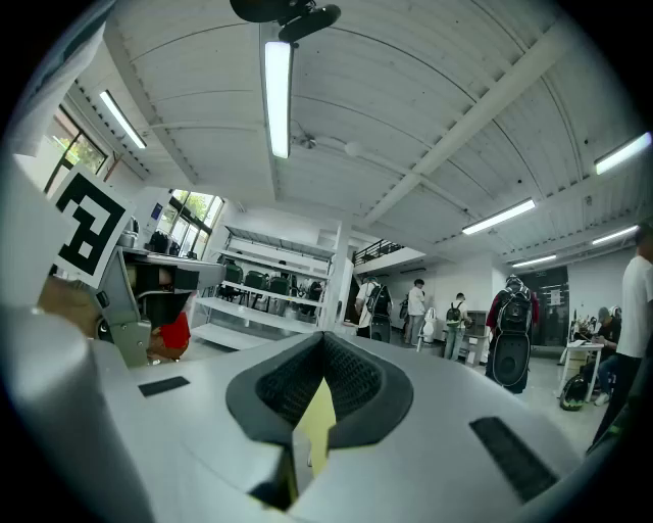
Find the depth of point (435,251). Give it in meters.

3.472 m.

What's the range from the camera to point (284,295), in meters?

2.126 m.

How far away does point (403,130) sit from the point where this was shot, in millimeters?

1271 mm.

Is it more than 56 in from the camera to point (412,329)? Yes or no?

Yes.

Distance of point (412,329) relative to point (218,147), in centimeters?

562.7 cm.

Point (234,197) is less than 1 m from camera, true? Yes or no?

No.

